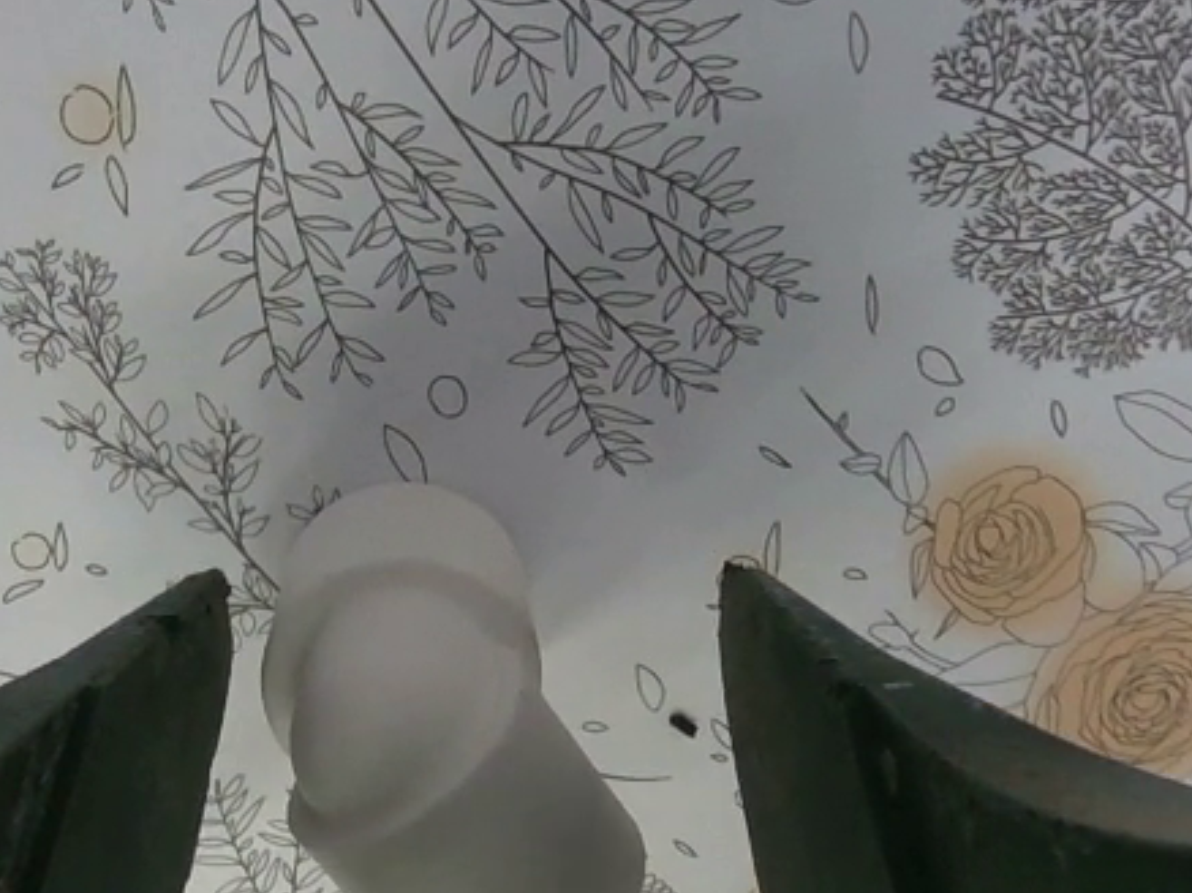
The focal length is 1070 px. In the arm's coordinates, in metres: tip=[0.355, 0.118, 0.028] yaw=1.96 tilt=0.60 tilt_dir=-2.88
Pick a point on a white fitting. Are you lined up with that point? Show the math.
White fitting: at (450, 804)
Where the gripper would land if it went straight down: (472, 606)
Gap right in the image ≈ -0.005 m
Gap up in the image ≈ -0.008 m
Image right, in the arm's axes = (cos(yaw), sin(yaw)) = (cos(1.96), sin(1.96)) = (-0.379, 0.925)
Image up, in the arm's axes = (-sin(yaw), cos(yaw)) = (-0.925, -0.379)
Move = gap right * image right + gap up * image up = -0.005 * (-0.379, 0.925) + (-0.008) * (-0.925, -0.379) = (0.009, -0.002) m
Goal = tip + move = (0.355, 0.118) + (0.009, -0.002) = (0.364, 0.116) m
Length of the move = sqrt(0.009^2 + (-0.002)^2) = 0.009 m
Lined up (within 0.02 m)? 0.009 < 0.02, so yes
